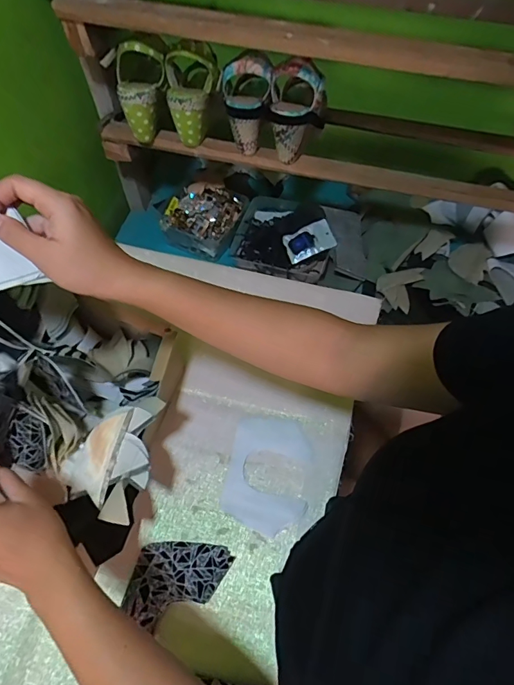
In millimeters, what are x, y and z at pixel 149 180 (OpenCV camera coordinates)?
(-262, -394, 1067)

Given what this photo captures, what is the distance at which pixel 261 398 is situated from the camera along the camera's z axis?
0.671 meters

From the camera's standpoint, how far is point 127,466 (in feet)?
1.582

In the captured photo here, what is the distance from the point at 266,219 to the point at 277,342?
2.072 ft

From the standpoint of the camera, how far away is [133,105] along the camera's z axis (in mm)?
706

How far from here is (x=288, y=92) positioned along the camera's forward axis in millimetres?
797

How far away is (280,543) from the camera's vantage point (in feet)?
1.810

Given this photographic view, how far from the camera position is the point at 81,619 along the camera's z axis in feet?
1.042

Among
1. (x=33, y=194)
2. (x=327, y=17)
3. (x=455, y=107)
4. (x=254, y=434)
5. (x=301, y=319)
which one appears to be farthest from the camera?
(x=455, y=107)

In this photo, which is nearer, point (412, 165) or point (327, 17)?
point (327, 17)

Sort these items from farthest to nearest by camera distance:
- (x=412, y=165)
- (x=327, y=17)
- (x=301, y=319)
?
(x=412, y=165)
(x=327, y=17)
(x=301, y=319)

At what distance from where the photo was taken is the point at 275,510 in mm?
570

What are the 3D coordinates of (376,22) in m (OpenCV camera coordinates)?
(0.207, -0.553, 0.745)

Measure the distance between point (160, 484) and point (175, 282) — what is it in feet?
1.096

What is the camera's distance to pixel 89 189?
36.29 inches

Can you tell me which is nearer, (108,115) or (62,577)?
(62,577)

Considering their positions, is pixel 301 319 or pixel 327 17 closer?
pixel 301 319

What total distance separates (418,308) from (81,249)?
717 millimetres

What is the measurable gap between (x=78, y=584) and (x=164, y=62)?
28.52 inches

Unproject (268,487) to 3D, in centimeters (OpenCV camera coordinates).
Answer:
(1.6, 19.8, 58.5)

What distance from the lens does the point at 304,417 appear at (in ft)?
2.113

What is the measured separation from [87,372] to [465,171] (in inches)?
37.98

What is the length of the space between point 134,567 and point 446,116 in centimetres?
98.1
